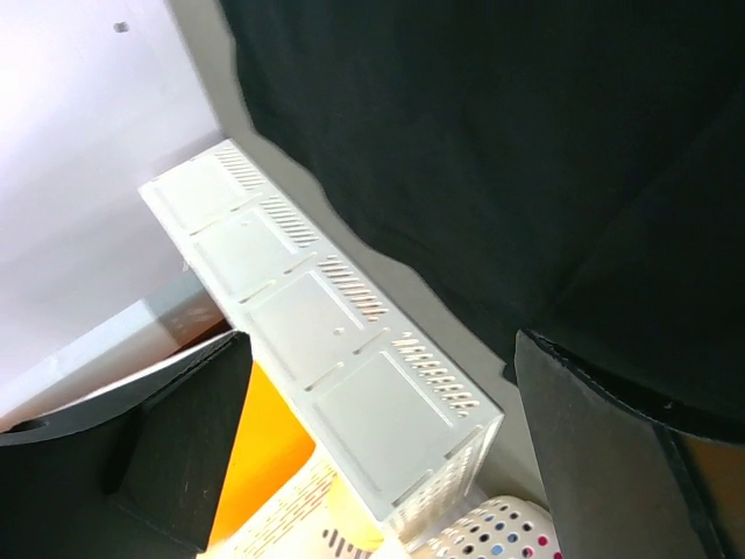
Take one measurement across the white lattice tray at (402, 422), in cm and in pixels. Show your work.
Physical span ≈ 8.7 cm
Opposite edges: (266, 370), (376, 287)
Span in the image = √((376 − 266)² + (370 − 287)²) = 138 px
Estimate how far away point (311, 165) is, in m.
0.249
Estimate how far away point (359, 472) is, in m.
0.240
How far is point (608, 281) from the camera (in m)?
0.121
